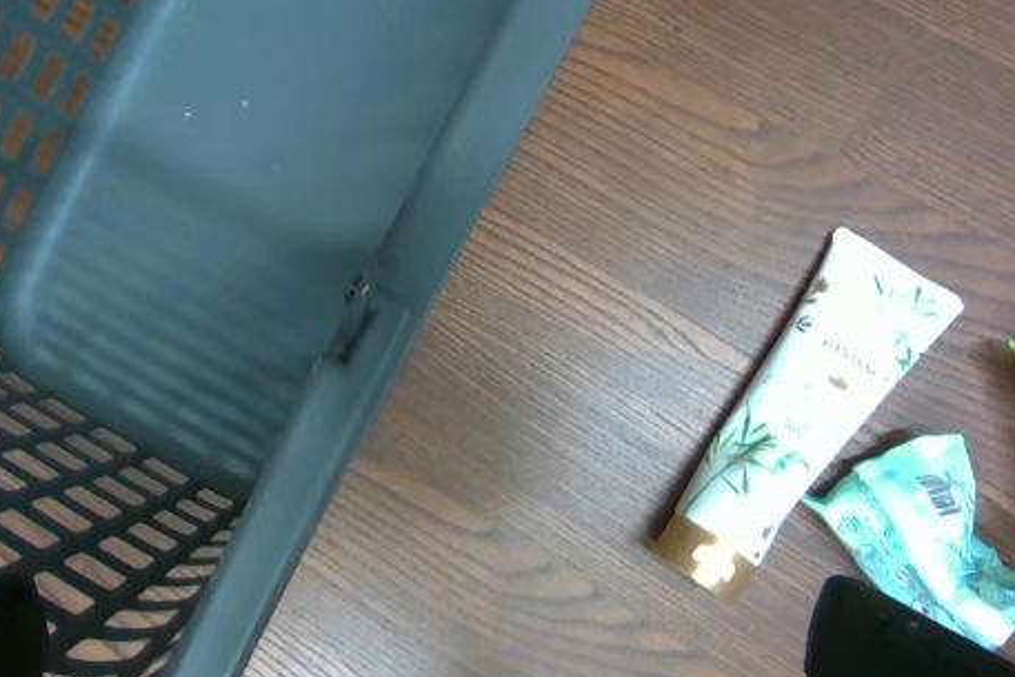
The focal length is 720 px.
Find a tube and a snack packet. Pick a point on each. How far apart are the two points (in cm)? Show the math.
Tube: at (873, 314), depth ≈ 39.0 cm
Snack packet: at (898, 511), depth ≈ 37.5 cm
Offset in the image plane ≈ 10.5 cm
Depth offset = 39.0 − 37.5 = 1.5 cm
Total distance = √(offset in the image plane² + depth offset²) = √(10.5² + 1.5²) = 10.6 cm
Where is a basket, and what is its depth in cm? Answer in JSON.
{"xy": [98, 183], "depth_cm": 46.3}
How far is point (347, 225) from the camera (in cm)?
44.3
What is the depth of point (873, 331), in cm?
38.8
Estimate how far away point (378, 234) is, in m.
0.441
